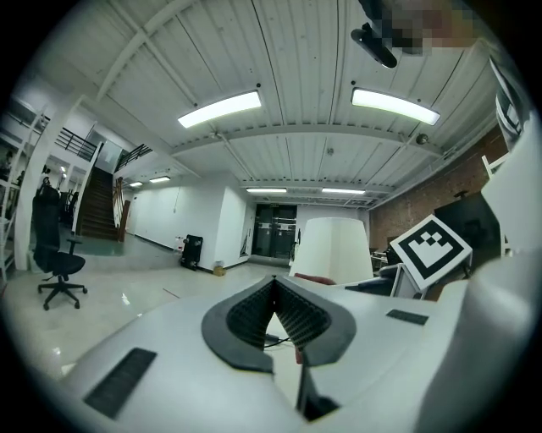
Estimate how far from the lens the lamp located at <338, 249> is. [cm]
22.9 cm.
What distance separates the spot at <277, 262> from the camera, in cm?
474.2 cm.
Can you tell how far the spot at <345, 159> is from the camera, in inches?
96.6 in.
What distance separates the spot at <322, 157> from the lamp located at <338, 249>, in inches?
111.9 in.
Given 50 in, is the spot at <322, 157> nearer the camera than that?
No.
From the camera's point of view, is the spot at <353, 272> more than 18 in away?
No.
